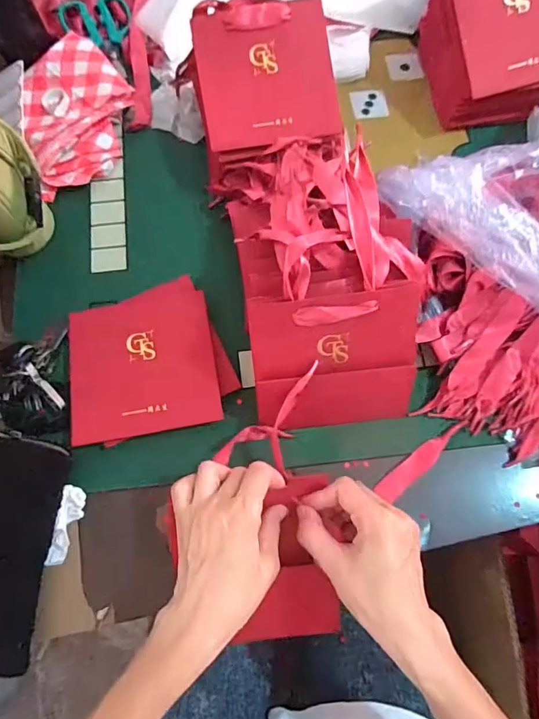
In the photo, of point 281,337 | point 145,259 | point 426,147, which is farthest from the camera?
point 426,147

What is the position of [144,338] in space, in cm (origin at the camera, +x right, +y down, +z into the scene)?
(-12.5, -2.1, 44.5)

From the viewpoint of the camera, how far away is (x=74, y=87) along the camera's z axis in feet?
1.738

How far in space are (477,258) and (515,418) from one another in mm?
153

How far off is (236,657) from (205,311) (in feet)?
1.163

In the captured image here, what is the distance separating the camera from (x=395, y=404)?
42.2 cm

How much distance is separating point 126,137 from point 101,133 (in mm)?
29

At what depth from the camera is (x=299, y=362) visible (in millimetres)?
385

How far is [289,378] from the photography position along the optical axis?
1.288ft

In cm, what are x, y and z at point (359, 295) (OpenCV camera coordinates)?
(7.2, -5.0, 36.3)

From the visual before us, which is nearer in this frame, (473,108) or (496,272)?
(496,272)

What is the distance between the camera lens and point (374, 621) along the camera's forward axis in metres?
0.312

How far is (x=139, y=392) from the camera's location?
0.425 m

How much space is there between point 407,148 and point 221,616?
53.5 centimetres

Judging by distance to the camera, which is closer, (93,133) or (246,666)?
(246,666)

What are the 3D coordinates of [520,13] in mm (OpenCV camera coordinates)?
(271, -374, 504)

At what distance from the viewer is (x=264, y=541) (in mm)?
350

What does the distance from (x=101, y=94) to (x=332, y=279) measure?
0.377 m

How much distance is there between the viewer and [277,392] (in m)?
0.397

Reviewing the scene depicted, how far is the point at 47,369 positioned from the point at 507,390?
1.441ft

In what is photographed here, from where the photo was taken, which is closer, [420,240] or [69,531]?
[69,531]

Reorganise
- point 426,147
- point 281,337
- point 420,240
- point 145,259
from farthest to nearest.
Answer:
point 426,147
point 145,259
point 420,240
point 281,337

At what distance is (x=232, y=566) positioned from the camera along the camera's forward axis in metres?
0.308
